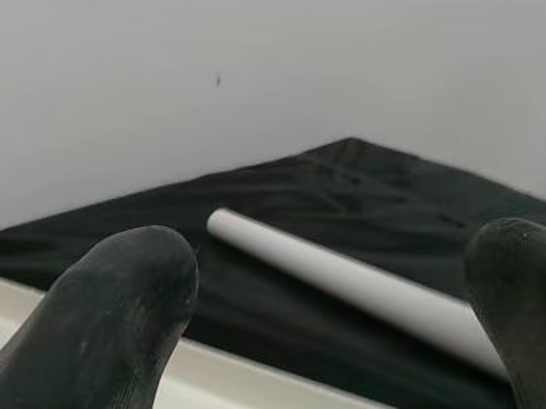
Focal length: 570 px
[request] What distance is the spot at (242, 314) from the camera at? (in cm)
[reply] Around 36.4 centimetres
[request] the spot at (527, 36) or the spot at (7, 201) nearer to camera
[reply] The spot at (7, 201)
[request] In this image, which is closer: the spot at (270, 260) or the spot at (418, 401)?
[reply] The spot at (418, 401)
